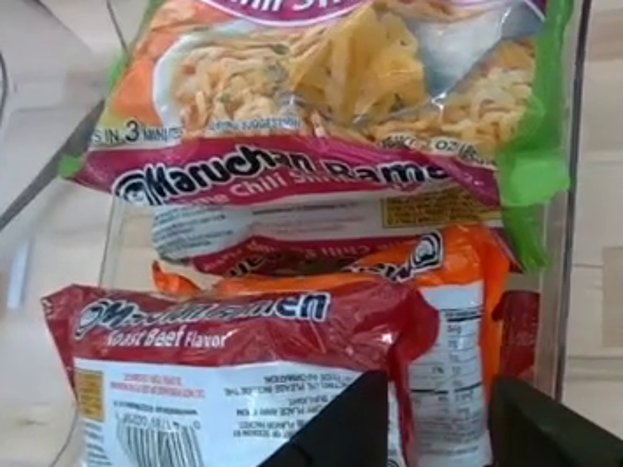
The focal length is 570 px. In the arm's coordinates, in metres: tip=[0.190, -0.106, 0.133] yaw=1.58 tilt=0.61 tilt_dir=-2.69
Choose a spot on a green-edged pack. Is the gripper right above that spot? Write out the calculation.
Green-edged pack: at (337, 86)
Going straight down, the gripper lands at: (509, 402)
Error right in the picture: about -0.027 m
Error up in the picture: about 0.074 m
Picture right, in the arm's axes = (cos(yaw), sin(yaw)) = (cos(1.58), sin(1.58)) = (-0.009, 1.000)
Picture up, in the arm's axes = (-sin(yaw), cos(yaw)) = (-1.000, -0.009)
Move = error right * picture right + error up * picture up = -0.027 * (-0.009, 1.000) + 0.074 * (-1.000, -0.009) = (-0.074, -0.028) m
Goal = tip + move = (0.190, -0.106) + (-0.074, -0.028) = (0.116, -0.134) m
Distance to move = sqrt((-0.074)^2 + (-0.028)^2) = 0.079 m
Lined up (within 0.02 m)? 0.079 >= 0.02, so no
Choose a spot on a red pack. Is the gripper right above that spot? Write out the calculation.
Red pack: at (232, 394)
Going straight down, the gripper lands at: (509, 402)
Error right in the picture: about -0.054 m
Error up in the picture: about 0.000 m
Picture right, in the arm's axes = (cos(yaw), sin(yaw)) = (cos(1.58), sin(1.58)) = (-0.009, 1.000)
Picture up, in the arm's axes = (-sin(yaw), cos(yaw)) = (-1.000, -0.009)
Move = error right * picture right + error up * picture up = -0.054 * (-0.009, 1.000) + 0.000 * (-1.000, -0.009) = (0.000, -0.054) m
Goal = tip + move = (0.190, -0.106) + (0.000, -0.054) = (0.190, -0.160) m
Distance to move = sqrt(0.000^2 + (-0.054)^2) = 0.054 m
Lined up (within 0.02 m)? 0.054 >= 0.02, so no
